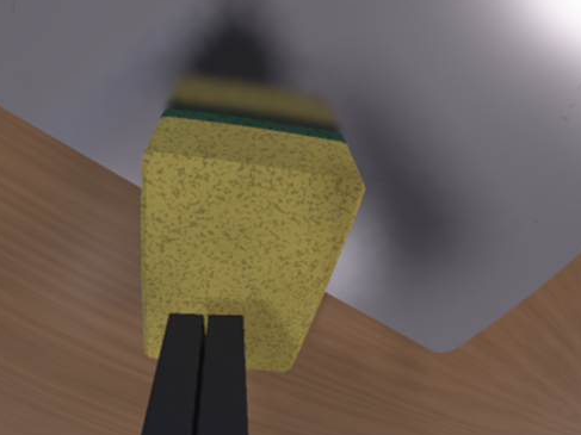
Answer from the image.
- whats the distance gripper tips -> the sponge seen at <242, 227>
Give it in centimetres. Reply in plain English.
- Right now, the sponge seen at <242, 227> is 3.3 cm from the gripper tips.
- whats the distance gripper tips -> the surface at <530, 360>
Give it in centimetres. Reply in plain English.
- Right now, the surface at <530, 360> is 25.5 cm from the gripper tips.
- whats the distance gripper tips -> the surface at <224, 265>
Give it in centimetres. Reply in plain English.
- Right now, the surface at <224, 265> is 2.4 cm from the gripper tips.
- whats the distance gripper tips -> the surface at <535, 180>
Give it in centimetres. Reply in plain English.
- Right now, the surface at <535, 180> is 14.7 cm from the gripper tips.
